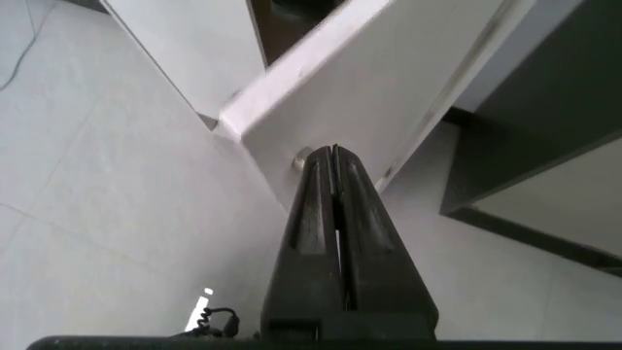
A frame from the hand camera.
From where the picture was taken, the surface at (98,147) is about 1.02 m away.
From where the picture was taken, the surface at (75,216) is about 0.99 m away.
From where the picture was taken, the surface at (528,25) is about 0.62 m away.
